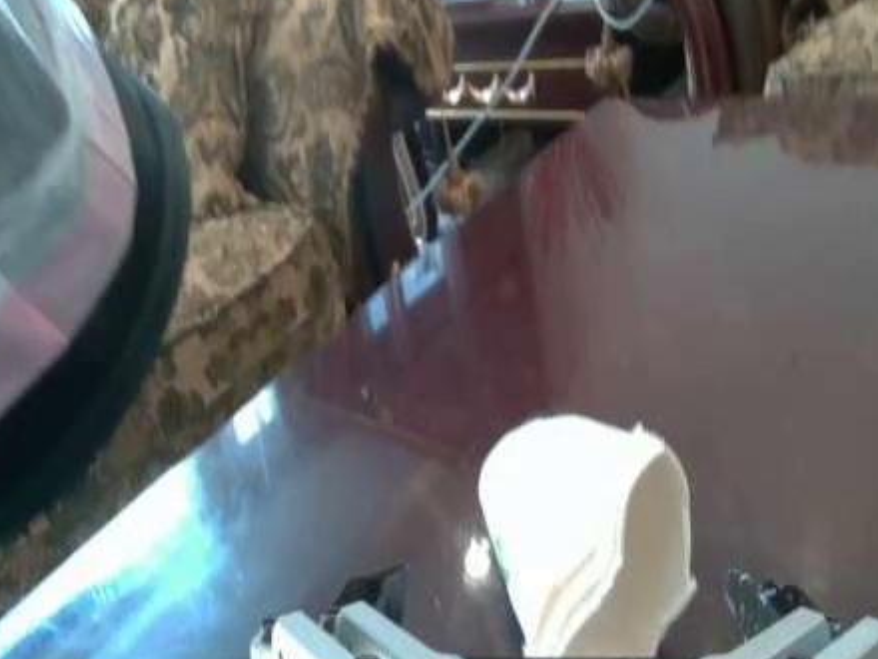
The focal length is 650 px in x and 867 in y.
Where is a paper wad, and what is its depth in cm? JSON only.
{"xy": [587, 532], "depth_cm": 22.9}
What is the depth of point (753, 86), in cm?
118.1
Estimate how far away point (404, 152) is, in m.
1.13
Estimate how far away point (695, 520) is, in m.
0.33
